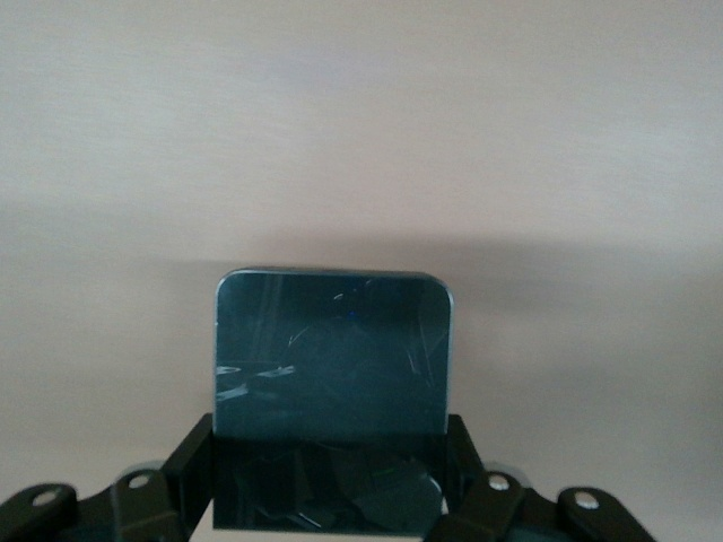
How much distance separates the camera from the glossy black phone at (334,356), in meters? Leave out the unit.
0.133
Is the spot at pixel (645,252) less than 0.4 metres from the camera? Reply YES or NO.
YES
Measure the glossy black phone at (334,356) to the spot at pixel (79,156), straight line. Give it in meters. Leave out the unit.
0.135
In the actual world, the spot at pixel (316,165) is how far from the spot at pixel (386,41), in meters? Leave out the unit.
0.055
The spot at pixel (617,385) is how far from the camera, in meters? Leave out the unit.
0.200
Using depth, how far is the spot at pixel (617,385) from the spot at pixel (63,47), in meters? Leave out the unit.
0.273
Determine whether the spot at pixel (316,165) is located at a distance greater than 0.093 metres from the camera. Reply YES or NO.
YES
